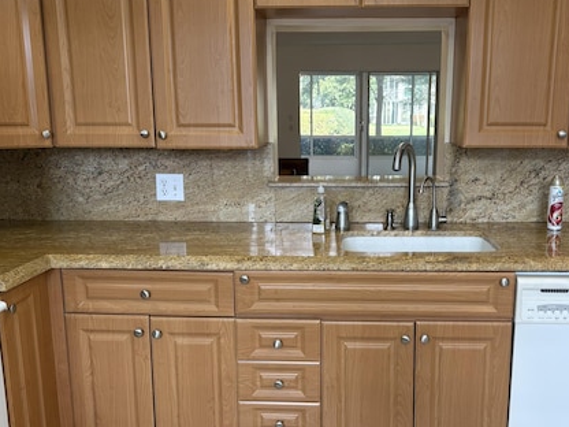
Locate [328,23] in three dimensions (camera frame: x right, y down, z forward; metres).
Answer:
(0.18, -0.76, 2.52)

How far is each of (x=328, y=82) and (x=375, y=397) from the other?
14.0 ft

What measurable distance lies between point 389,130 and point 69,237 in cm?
381

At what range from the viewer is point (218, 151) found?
2637 mm

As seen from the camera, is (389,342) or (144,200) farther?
(144,200)

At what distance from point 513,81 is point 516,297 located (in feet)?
2.60

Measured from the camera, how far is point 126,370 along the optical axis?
2.11 m

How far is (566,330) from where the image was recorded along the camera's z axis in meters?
1.92

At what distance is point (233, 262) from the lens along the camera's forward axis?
2010mm

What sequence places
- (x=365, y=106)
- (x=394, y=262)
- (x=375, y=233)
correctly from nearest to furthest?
(x=394, y=262) → (x=375, y=233) → (x=365, y=106)

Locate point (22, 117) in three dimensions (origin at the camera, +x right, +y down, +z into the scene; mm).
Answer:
(-950, -347, 2326)

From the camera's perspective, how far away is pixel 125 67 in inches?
90.9

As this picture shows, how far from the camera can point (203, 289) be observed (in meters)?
2.04

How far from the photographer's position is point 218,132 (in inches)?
91.3

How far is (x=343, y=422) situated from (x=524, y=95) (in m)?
1.33

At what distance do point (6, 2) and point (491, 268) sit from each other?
1.90 m

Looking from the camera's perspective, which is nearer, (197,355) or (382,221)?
(197,355)

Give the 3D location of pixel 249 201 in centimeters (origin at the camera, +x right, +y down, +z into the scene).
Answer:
(-15, -5, 265)

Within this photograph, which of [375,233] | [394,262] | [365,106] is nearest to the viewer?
[394,262]

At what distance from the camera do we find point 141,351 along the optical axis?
6.87 ft

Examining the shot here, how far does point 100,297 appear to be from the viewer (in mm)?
2089

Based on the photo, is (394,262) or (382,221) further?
(382,221)

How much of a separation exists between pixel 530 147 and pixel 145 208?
1600mm
